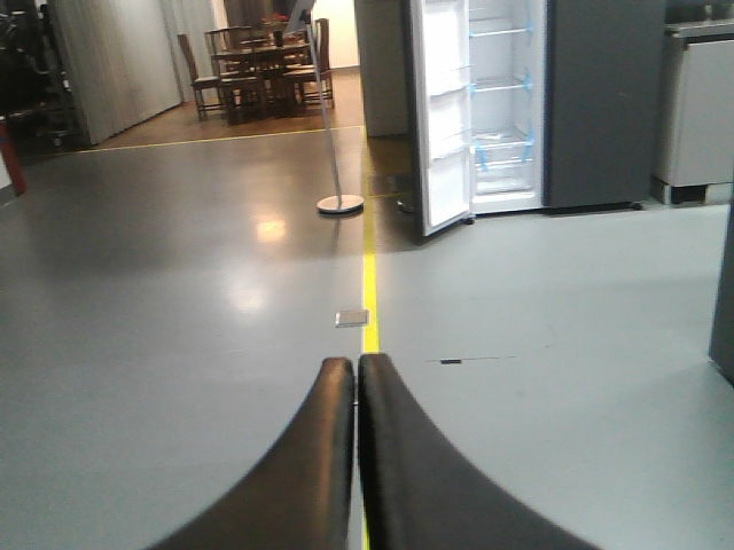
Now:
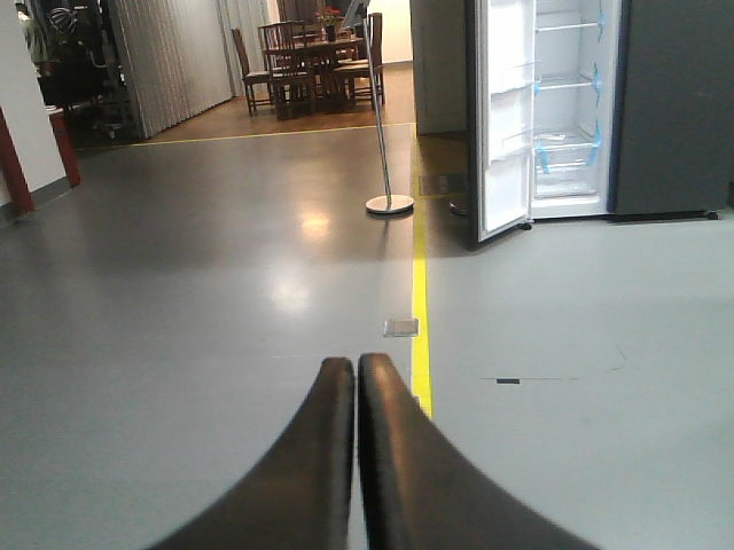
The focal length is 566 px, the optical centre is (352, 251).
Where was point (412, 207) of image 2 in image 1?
[362, 206]
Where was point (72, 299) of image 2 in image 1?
[24, 306]
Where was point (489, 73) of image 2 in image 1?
[426, 76]
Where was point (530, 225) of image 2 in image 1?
[472, 219]
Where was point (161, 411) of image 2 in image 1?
[121, 407]
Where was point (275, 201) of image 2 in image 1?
[228, 204]
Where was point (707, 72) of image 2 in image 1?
[626, 74]
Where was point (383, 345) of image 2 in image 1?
[336, 335]
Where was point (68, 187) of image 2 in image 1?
[13, 195]
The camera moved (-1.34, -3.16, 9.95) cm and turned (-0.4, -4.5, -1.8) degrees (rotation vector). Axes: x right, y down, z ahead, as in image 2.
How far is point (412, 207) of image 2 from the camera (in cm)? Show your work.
In image 1: (362, 206)
Lens distortion: small
Without the rotation = (362, 206) rotated by (0.4, 4.5, 1.8) degrees = (408, 203)
Disparity in x = 408 - 412 = -4 px, too small to triangulate
Depth: about 308.3 cm
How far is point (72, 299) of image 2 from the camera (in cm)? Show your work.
In image 1: (24, 306)
Lens distortion: small
Without the rotation = (24, 306) rotated by (0.4, 4.5, 1.8) degrees = (80, 291)
Disparity in x = 80 - 72 = 8 px, too small to triangulate
Depth: about 244.9 cm
